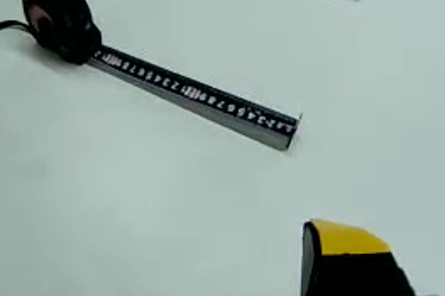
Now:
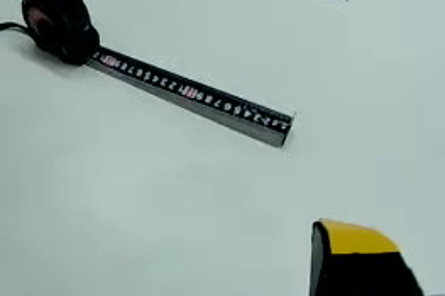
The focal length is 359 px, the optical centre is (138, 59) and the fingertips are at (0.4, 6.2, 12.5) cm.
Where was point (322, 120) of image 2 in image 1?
[327, 122]
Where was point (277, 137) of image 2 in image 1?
[282, 140]
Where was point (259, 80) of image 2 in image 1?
[264, 81]
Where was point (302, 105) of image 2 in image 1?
[307, 107]
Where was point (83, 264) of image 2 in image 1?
[82, 268]
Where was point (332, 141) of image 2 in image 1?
[337, 143]
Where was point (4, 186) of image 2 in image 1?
[3, 186]
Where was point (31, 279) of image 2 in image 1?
[30, 282]
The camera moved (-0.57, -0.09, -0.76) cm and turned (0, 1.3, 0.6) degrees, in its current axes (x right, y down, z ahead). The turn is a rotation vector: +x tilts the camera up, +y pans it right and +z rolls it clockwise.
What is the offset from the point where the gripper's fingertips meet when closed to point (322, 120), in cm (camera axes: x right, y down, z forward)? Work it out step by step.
In image 1: (327, 122)
Lens distortion: too large to triangulate
Depth by eye ≈ 31.0 cm
Right of the camera ≈ 17.7 cm
Down from the camera ≈ 5.9 cm
From the fingertips = (right, down, depth) - fingertips = (17.7, 5.9, 31.0) - (0.4, 6.2, 12.5) = (17.3, -0.3, 18.5) cm
Between the fingers? no
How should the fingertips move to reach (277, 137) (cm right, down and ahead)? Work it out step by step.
In image 1: (282, 140)
Lens distortion: too large to triangulate
Depth by eye ≈ 29.1 cm
Right of the camera ≈ 12.1 cm
Down from the camera ≈ 6.8 cm
From the fingertips = (right, down, depth) - fingertips = (12.1, 6.8, 29.1) - (0.4, 6.2, 12.5) = (11.7, 0.6, 16.6) cm
Between the fingers? no
